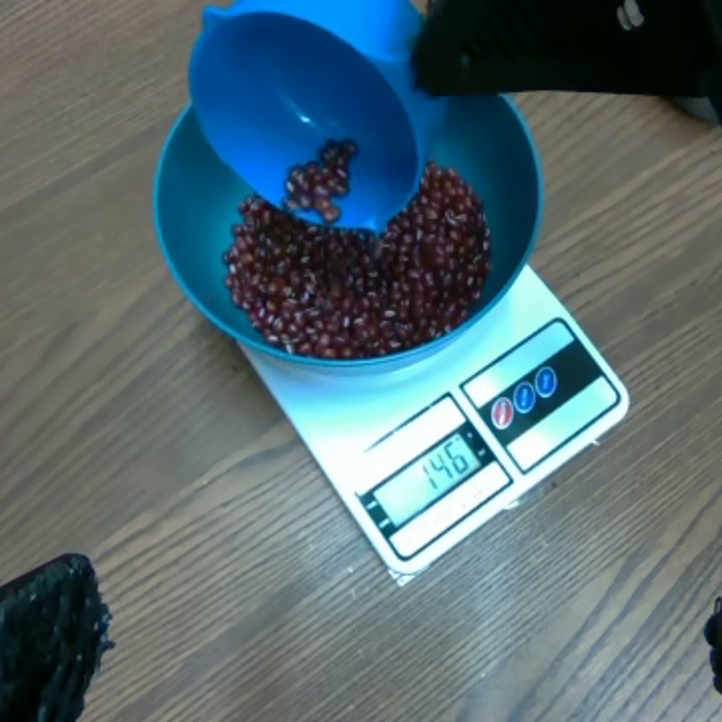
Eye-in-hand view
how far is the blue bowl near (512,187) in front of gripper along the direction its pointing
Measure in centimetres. 24.5 cm
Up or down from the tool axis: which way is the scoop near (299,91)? up
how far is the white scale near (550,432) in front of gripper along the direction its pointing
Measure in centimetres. 21.3 cm
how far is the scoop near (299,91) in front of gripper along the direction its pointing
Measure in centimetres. 17.6 cm
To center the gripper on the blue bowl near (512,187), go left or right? right
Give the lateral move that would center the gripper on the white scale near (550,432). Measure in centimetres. right by 6.6 cm
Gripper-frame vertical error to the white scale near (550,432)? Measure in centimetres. down by 10.6 cm
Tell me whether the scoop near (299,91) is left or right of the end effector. left
